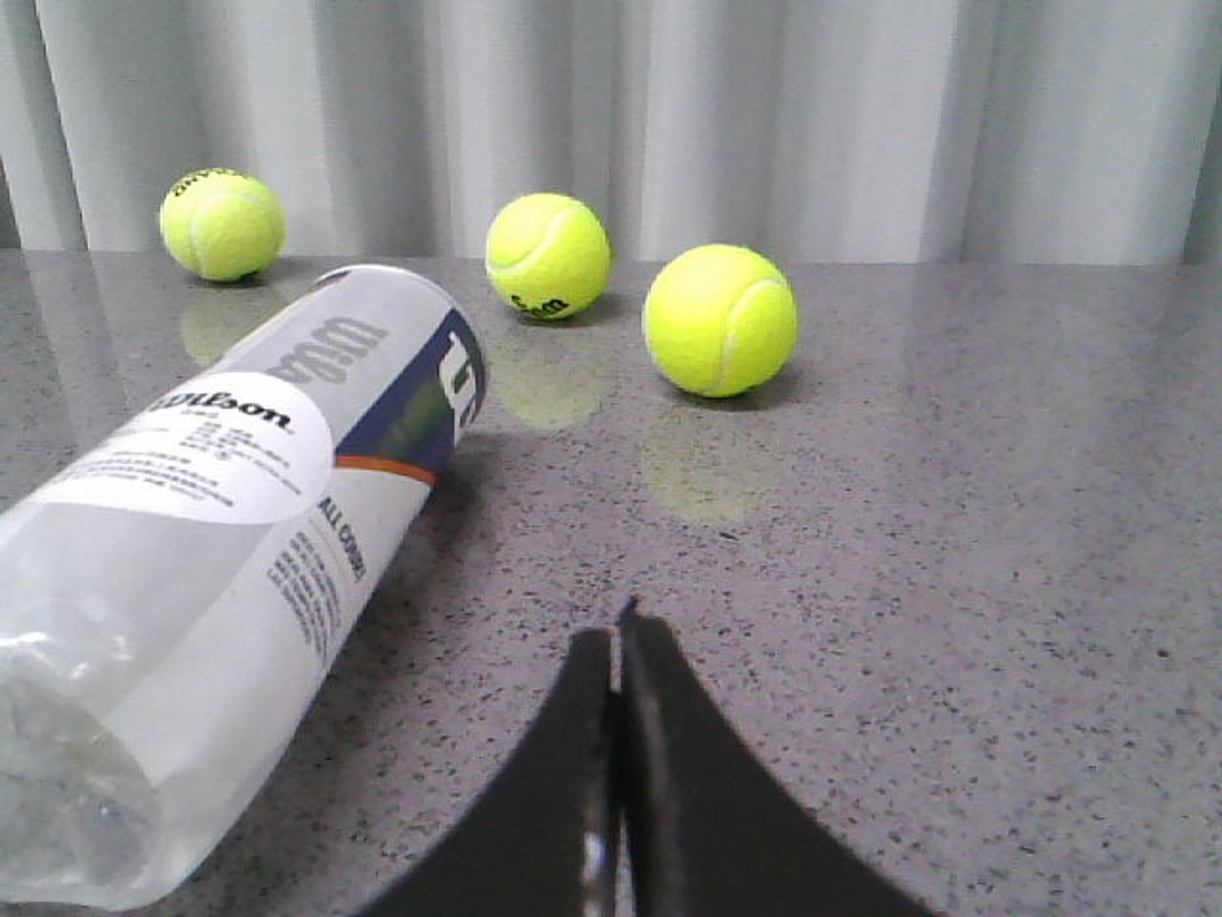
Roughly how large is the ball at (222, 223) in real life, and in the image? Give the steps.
Real span ≈ 6.5 cm
Edges: (222, 169), (222, 279)
Span in pixels = 279 − 169 = 110 px
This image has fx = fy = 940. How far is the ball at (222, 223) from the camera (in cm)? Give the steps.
Depth = focal length × real span ÷ span in pixels = 940 × 6.5 ÷ 110 = 55.5 cm
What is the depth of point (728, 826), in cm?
7.2
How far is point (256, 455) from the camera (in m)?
0.21
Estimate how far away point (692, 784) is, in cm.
7.8
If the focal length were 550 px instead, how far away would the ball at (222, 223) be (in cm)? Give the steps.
Depth = focal length × real span ÷ span in pixels = 550 × 6.5 ÷ 110 = 32.5 cm
